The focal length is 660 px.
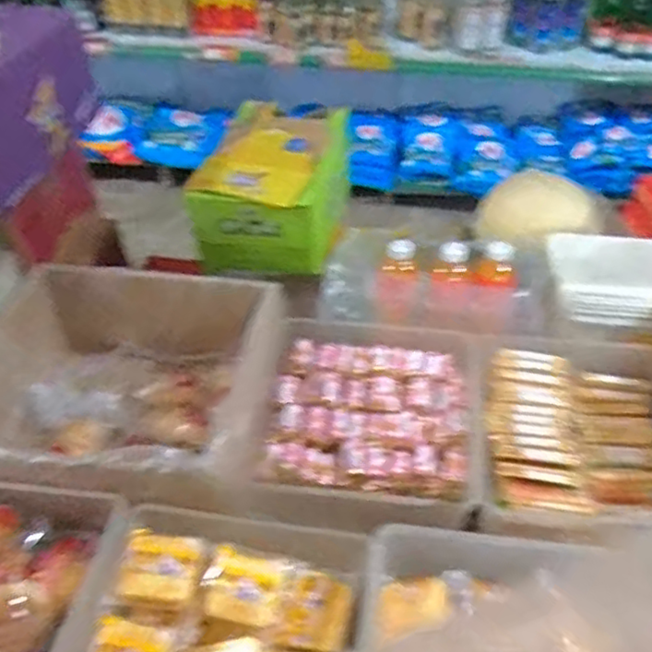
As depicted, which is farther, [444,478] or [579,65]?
[579,65]

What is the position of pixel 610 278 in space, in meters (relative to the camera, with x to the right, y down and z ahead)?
(0.487, -0.082, 1.102)

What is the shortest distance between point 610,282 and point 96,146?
1757mm

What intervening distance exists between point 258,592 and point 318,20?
6.114ft

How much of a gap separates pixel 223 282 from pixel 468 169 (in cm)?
153.2

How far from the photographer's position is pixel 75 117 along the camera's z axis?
3.990ft

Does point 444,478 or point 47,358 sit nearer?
point 444,478

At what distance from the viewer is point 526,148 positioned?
2.31 m

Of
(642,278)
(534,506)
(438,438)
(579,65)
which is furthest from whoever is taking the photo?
(579,65)

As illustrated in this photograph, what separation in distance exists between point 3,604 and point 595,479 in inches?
27.39

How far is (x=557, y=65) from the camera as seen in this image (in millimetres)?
2144

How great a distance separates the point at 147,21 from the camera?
6.978 ft

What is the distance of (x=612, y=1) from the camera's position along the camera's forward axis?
1982 mm

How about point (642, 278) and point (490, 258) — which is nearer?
point (490, 258)

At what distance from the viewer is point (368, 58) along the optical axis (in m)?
2.17

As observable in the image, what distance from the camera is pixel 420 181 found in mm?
2333

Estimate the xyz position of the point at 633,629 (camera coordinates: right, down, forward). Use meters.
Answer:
(0.309, 0.305, 0.648)

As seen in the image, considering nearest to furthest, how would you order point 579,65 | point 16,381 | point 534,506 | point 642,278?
point 534,506 < point 16,381 < point 642,278 < point 579,65

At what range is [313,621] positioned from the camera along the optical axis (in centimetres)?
72.5

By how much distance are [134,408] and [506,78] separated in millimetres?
1757

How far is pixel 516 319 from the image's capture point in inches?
39.41

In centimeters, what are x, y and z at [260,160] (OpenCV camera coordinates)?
(-12.3, -31.6, 125.3)

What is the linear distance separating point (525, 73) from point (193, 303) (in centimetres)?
166.6
